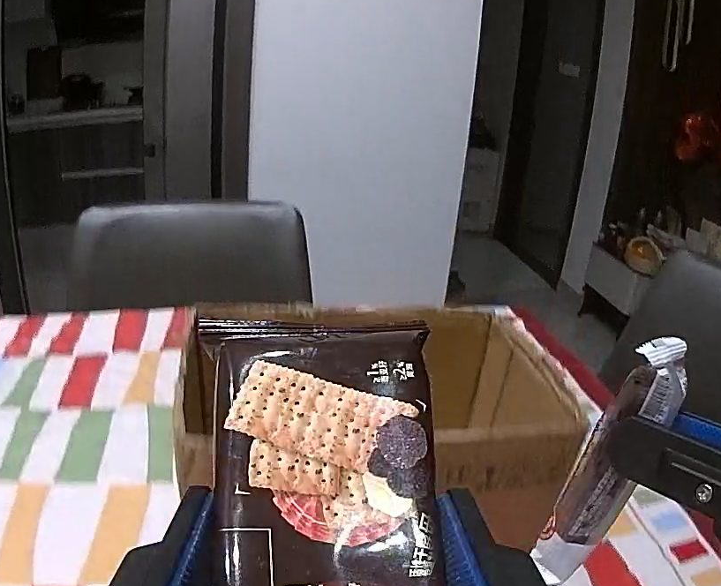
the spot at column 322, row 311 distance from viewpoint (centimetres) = 38.7
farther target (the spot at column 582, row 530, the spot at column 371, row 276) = spot at column 371, row 276
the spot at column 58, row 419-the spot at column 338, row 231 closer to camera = spot at column 58, row 419
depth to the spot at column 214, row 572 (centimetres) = 9.6
